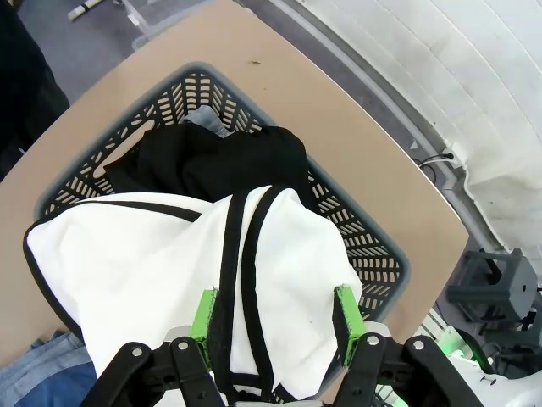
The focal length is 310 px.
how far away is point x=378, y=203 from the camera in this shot Approx. 42.6 centimeters
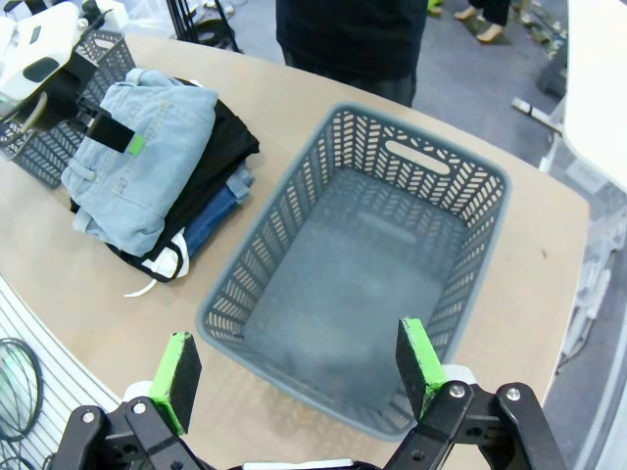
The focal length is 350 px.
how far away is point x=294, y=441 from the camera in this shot Approx. 37.9 centimeters
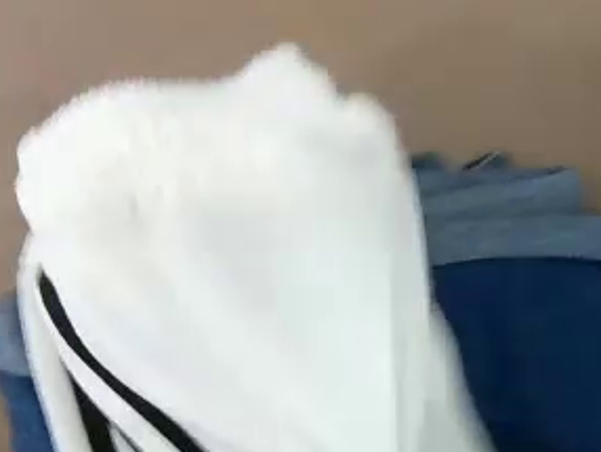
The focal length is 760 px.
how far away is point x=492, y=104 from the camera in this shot Approx. 32.4 centimeters
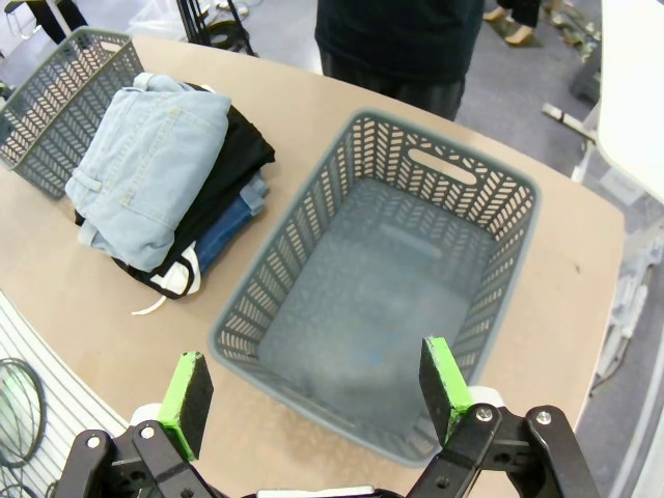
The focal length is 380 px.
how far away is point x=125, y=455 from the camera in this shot Approx. 8.1 centimeters
